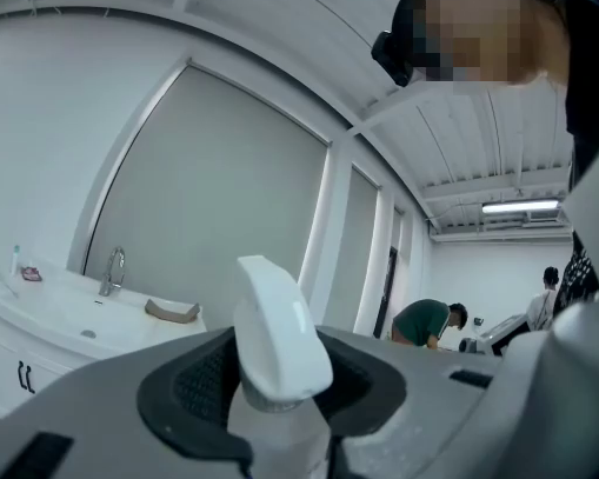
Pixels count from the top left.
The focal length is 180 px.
### At what distance from the camera does the spot at pixel x=352, y=94 appear? Use a full sentence.
From the viewpoint of this photo, the spot at pixel x=352, y=94 is 1.52 meters away.

### Looking at this photo, would you say the spot at pixel x=224, y=254 is nearer to the camera than the spot at pixel x=371, y=194?
yes

### Which sits closer to the camera, the spot at pixel x=157, y=258 or the spot at pixel x=207, y=279, in this frame? Use a full sentence.
Between the spot at pixel x=157, y=258 and the spot at pixel x=207, y=279, the lens is nearest to the spot at pixel x=157, y=258.

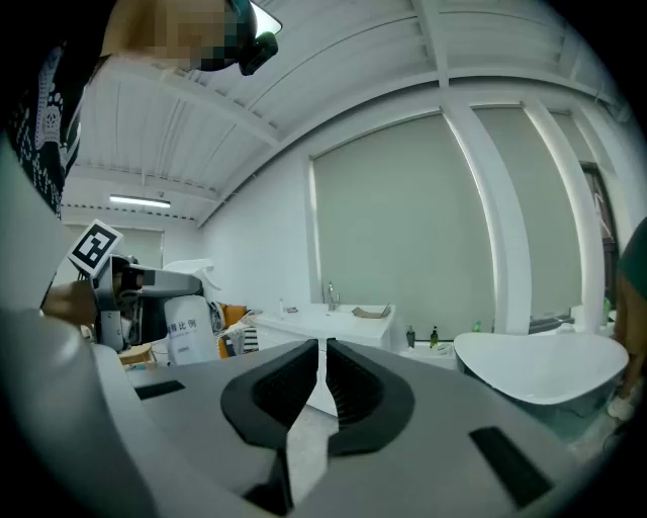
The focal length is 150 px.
### At what distance from the camera does the spot at pixel x=269, y=230 appear? Use a full sentence.
From the viewpoint of this photo, the spot at pixel x=269, y=230 is 1.84 meters away.

### Looking at this photo, would you say the spot at pixel x=433, y=303 is nearer to the camera than the spot at pixel x=194, y=194?
yes

### Which sits closer to the camera, the spot at pixel x=339, y=197 or the spot at pixel x=273, y=322, in this frame? Use a full sentence.
Between the spot at pixel x=339, y=197 and the spot at pixel x=273, y=322, the lens is nearest to the spot at pixel x=273, y=322.

